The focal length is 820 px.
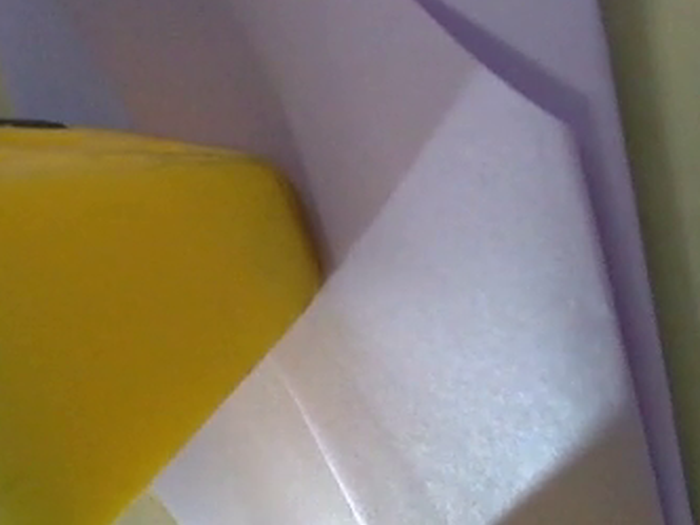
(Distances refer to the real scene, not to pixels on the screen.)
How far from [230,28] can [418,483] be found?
4.9cm

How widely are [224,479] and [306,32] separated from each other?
0.065m

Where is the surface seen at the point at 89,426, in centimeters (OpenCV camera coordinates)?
(-2.0, 1.3, 6.4)

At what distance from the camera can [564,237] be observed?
0.202 feet

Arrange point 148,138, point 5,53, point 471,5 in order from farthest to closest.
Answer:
1. point 5,53
2. point 148,138
3. point 471,5

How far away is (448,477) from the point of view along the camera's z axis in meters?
0.079

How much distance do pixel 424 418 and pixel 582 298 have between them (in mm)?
24

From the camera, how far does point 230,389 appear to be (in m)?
0.073

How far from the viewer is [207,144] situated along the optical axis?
3.59 inches

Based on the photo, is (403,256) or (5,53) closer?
(403,256)

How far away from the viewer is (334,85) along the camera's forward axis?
0.246 ft

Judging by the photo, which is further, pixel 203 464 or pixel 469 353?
pixel 203 464

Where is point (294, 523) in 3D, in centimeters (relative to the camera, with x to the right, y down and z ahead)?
(-0.7, 3.4, 10.3)

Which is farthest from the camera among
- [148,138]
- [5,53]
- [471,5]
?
[5,53]

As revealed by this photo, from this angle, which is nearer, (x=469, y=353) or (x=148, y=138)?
(x=469, y=353)

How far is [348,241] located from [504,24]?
1.07 inches

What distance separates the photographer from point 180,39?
8.9 cm

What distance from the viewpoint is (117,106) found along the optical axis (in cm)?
10.3

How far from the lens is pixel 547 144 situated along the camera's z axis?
60 mm

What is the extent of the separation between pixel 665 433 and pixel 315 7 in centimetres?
4.6

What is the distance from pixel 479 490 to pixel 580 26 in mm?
43

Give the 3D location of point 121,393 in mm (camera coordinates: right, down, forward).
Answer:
(-18, 10, 65)

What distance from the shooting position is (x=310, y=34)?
7.5cm
